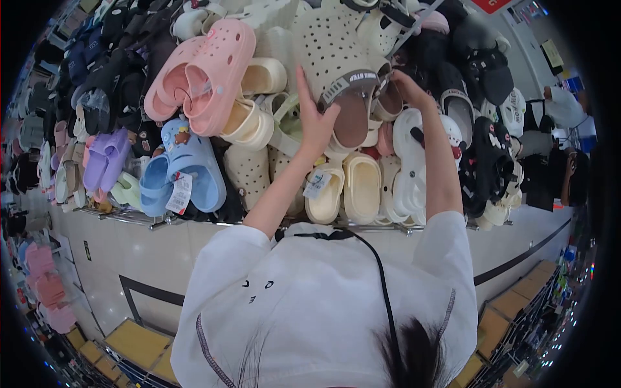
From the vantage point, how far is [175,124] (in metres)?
0.38

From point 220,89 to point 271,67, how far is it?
0.397ft

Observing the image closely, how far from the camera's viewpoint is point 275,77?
1.174 ft

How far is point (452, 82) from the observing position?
36.2 cm

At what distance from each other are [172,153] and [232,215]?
214 mm

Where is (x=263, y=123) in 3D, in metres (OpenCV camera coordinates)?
(-0.068, -0.139, 0.365)

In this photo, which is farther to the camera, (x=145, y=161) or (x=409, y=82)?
(x=145, y=161)

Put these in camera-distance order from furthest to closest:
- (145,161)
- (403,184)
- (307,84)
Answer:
(145,161), (403,184), (307,84)

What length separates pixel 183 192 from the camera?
1.196 ft

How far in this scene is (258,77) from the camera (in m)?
0.41

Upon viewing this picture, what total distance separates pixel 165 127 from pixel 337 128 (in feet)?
1.29

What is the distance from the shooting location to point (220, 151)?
543mm

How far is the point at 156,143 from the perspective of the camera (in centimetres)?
45.4

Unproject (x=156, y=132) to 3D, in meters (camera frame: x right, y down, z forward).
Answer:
(-0.411, -0.182, 0.444)

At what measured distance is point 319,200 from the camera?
1.747 ft

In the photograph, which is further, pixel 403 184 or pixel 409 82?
pixel 403 184

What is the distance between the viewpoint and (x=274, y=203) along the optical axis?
32.2cm

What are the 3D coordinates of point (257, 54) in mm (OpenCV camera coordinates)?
(-102, -344, 389)

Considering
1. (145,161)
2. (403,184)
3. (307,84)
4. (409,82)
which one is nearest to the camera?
(307,84)

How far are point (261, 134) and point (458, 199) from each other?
1.239 feet

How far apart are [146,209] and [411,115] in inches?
26.32

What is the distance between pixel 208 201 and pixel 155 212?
0.14 m
